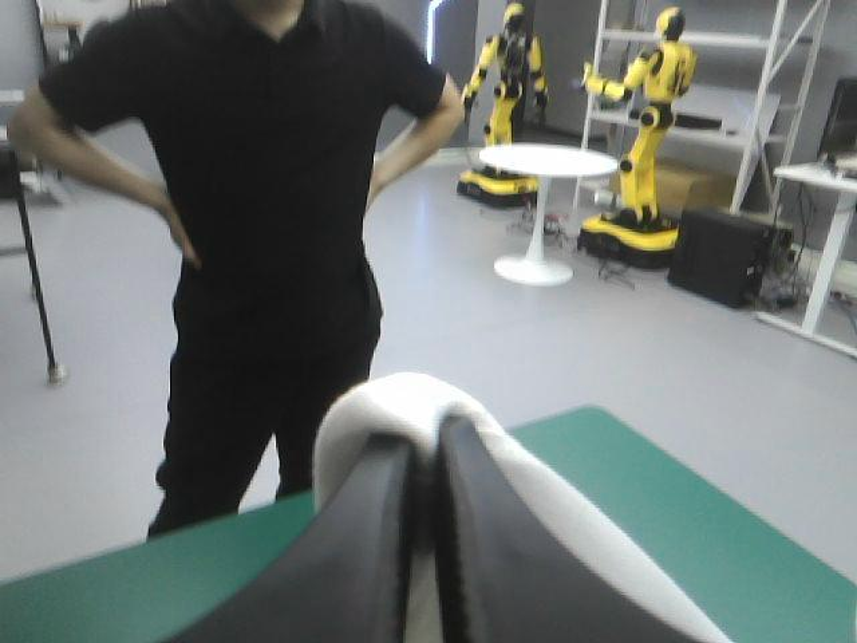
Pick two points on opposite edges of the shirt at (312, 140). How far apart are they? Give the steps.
Physical size ≈ 47.9 cm
Endpoints: (180, 212), (439, 72)
Size in pixels = √((439 − 180)² + (212 − 72)²) = 294 px
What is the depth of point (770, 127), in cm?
427.9
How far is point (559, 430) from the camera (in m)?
1.085
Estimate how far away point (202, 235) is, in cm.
102.9
